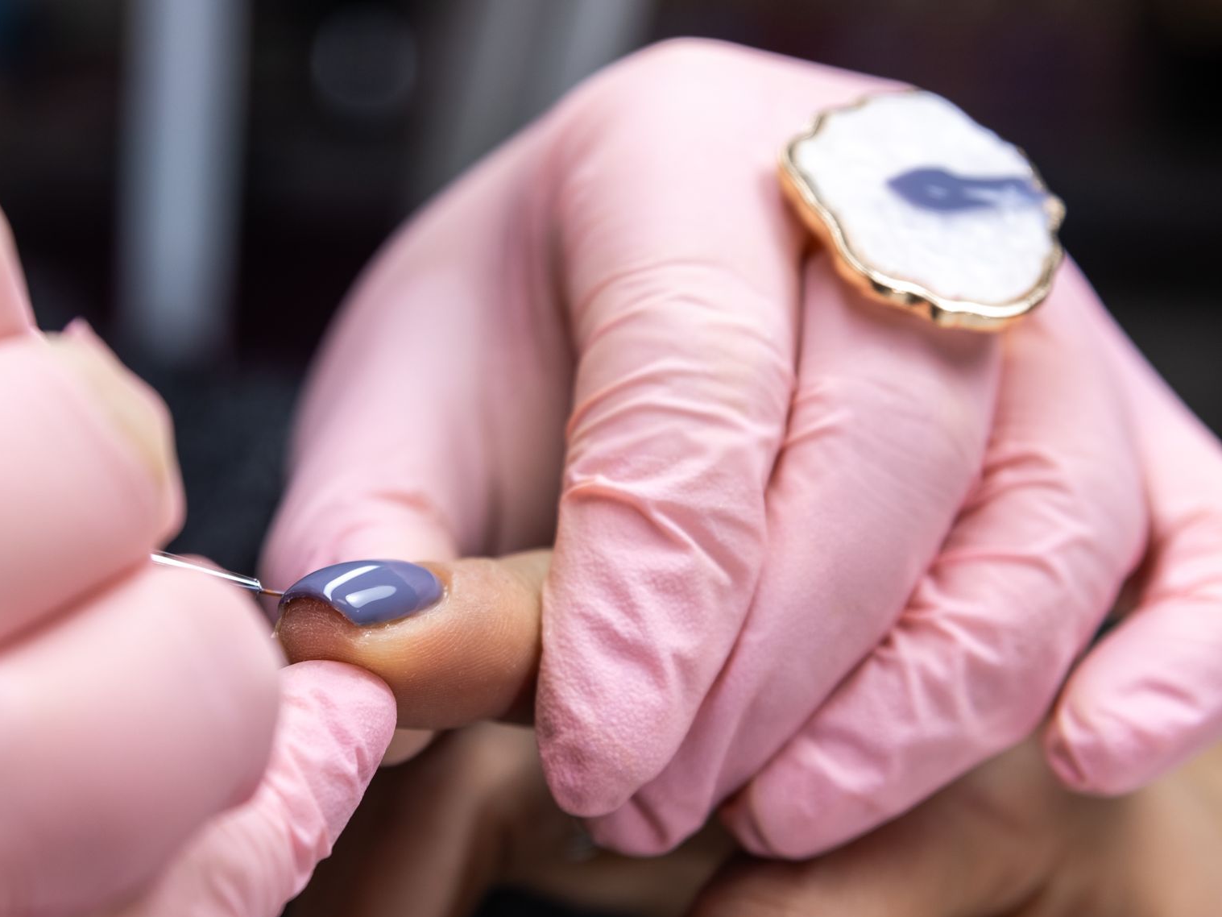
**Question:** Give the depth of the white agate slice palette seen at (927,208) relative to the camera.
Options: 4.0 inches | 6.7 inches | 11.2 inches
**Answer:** 6.7 inches

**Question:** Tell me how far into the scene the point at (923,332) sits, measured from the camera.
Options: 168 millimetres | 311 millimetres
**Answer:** 168 millimetres

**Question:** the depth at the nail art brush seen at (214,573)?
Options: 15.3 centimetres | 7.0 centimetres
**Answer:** 15.3 centimetres

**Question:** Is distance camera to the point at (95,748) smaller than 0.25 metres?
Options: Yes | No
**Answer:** Yes

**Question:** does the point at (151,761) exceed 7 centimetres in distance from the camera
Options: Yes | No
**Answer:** Yes

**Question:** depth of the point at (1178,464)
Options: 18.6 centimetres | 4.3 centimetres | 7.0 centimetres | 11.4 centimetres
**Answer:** 18.6 centimetres

